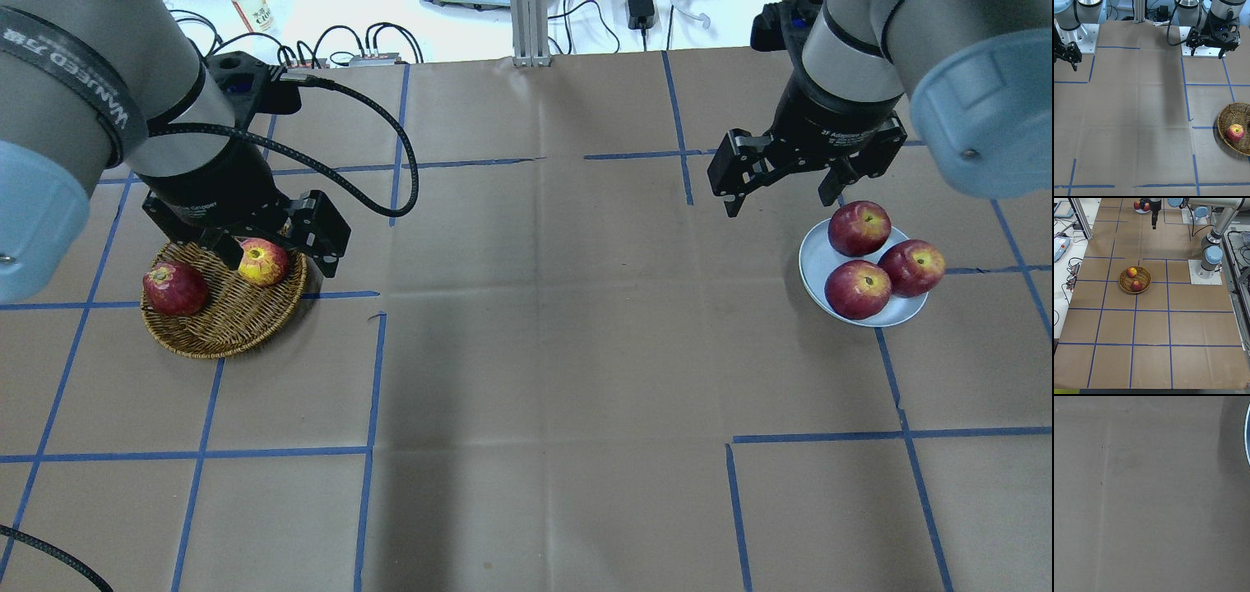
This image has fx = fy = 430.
Prompt: Give me the direct distance from point (1242, 493) to point (1221, 564). Answer in centimeters. Use a full sentence.
Response: The real-world distance between point (1242, 493) and point (1221, 564) is approximately 7.9cm.

Prompt: Give me the range from the camera to point (1131, 555). Answer in centimeters. Use a full sentence.
Response: Relative to the camera, point (1131, 555) sits at a depth of 46.1cm.

Prompt: What distance is point (1089, 418) from the camera at in centimeters? Use a full sentence.
Response: The depth of point (1089, 418) is 42.4cm.

Prompt: What depth would a depth sensor at the camera report for point (1242, 493) in centimeters? Use a full sentence.
Response: Point (1242, 493) has a depth from the camera of 46.7cm.

Prompt: Give the depth of point (1082, 541) relative to the camera. Answer in centimeters. Use a full sentence.
Response: From where the picture was taken, point (1082, 541) is about 44.8cm away.

Prompt: I want to know how far point (1197, 482) is from the camera. Answer in centimeters. Use a full sentence.
Response: Measured from the camera, point (1197, 482) is 45.7cm away.

Prompt: Give me the range from the camera to point (1221, 564). Answer in centimeters. Use a full sentence.
Response: The camera sees point (1221, 564) at a depth of 48.0cm.

Prompt: Not the pixel distance, the real one: how far is point (1131, 555) from point (1082, 541) in centimeters? Use a full sentence.
Response: The Euclidean distance from point (1131, 555) to point (1082, 541) measures 5.5cm.

